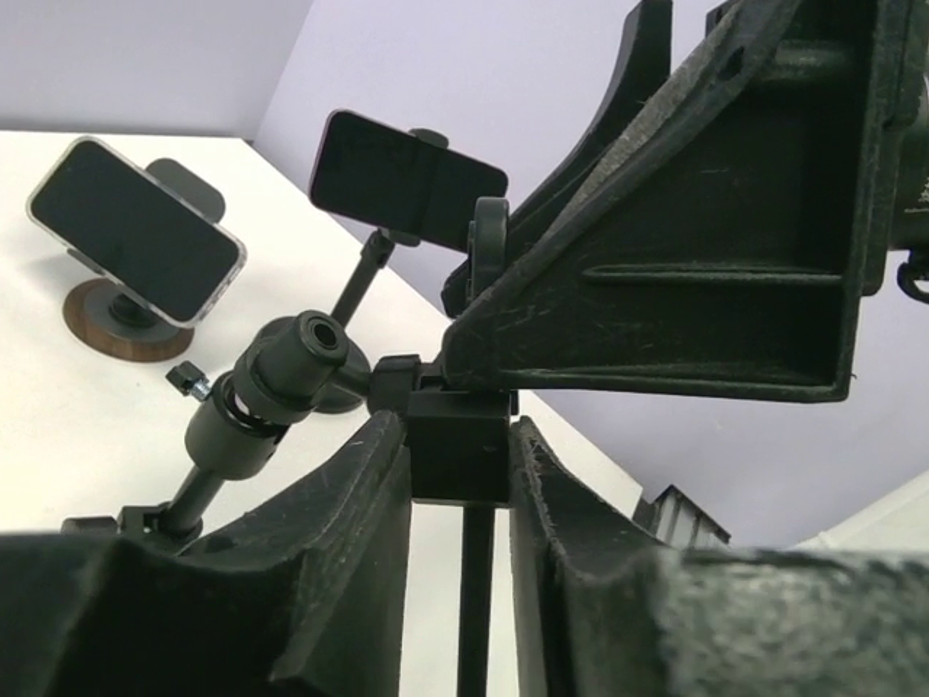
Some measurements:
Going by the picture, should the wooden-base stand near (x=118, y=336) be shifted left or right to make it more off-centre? Left
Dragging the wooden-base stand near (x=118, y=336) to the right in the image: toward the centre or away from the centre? Toward the centre
